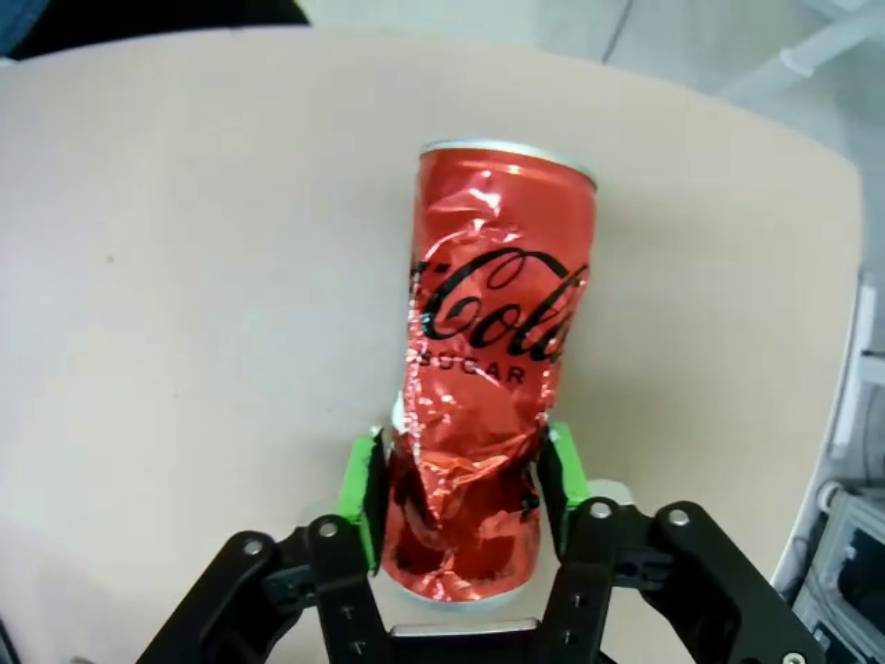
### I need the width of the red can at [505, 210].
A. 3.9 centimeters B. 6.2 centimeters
A

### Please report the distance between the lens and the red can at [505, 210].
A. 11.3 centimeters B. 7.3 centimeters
A

